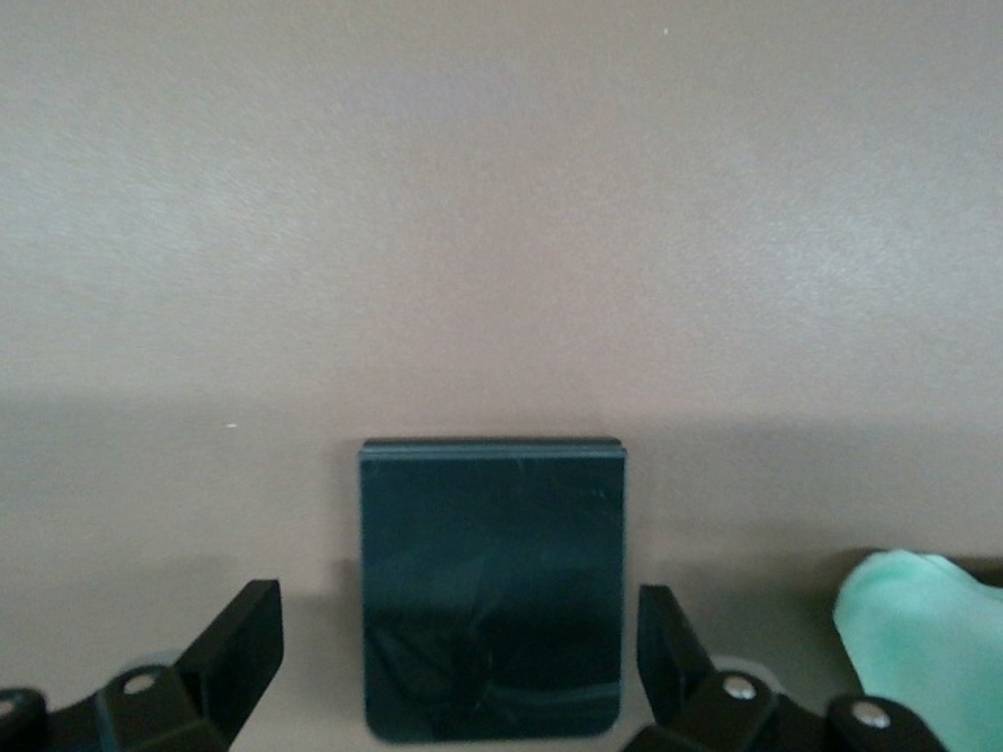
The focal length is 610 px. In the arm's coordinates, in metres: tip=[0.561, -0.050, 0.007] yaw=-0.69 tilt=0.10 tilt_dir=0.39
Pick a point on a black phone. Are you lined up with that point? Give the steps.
Black phone: pixel (492, 582)
Going straight down, the gripper lands at: (465, 597)
Offset right in the image ≈ 0.007 m
Offset up in the image ≈ 0.004 m
Image right, in the arm's axes = (cos(yaw), sin(yaw)) = (cos(-0.69), sin(-0.69)) = (0.771, -0.637)
Image up, in the arm's axes = (-sin(yaw), cos(yaw)) = (0.637, 0.771)
Move = offset right × image right + offset up × image up = 0.007 × (0.771, -0.637) + 0.004 × (0.637, 0.771) = (0.008, -0.001) m
Goal = tip + move = (0.561, -0.050) + (0.008, -0.001) = (0.569, -0.051) m
Length of the move = √(0.008² + (-0.001)²) = 0.008 m
Lined up (within 0.02 m)? 0.008 < 0.02, so yes
